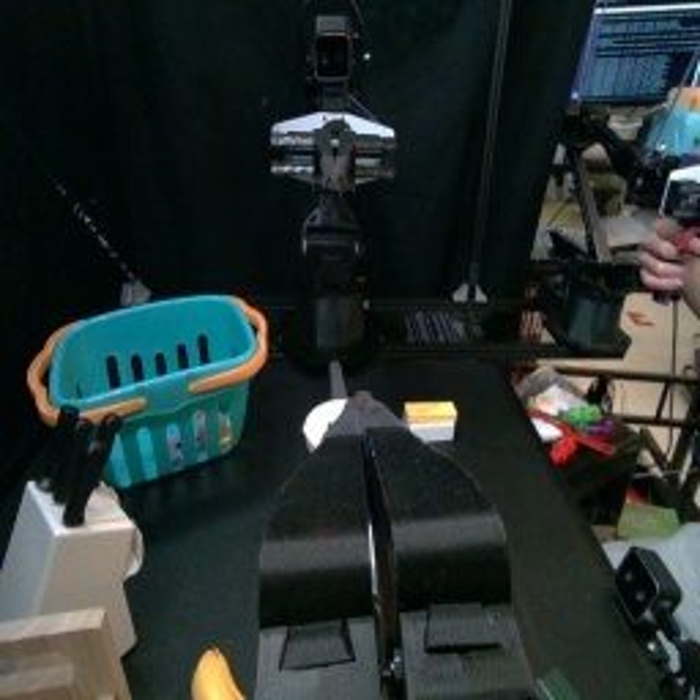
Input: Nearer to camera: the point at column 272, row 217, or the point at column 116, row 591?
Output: the point at column 116, row 591
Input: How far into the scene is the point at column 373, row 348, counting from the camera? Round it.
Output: ~29 inches
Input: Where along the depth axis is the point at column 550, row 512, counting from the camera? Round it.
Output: ~20 inches
